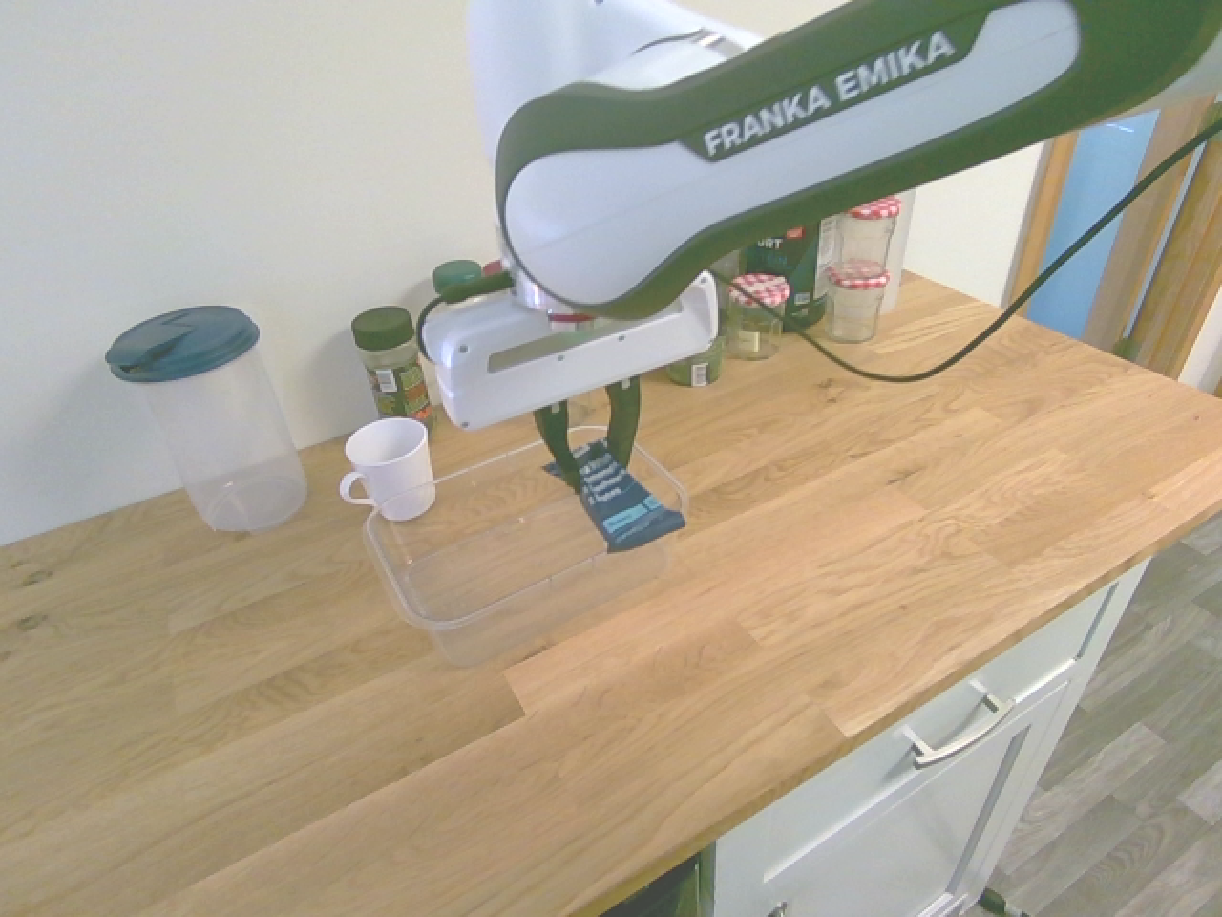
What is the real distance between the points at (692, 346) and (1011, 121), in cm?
31.7
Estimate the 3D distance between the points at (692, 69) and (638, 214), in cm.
8.4
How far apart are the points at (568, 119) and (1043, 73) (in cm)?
15.9
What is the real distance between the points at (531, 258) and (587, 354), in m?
0.183
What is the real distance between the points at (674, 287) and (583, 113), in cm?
7.5
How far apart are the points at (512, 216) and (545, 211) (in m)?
0.021
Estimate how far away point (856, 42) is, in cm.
23.0
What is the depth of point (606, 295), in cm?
31.4
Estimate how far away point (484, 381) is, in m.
0.476
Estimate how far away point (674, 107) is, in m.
0.264
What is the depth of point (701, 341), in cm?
53.7
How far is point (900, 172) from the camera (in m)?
0.247
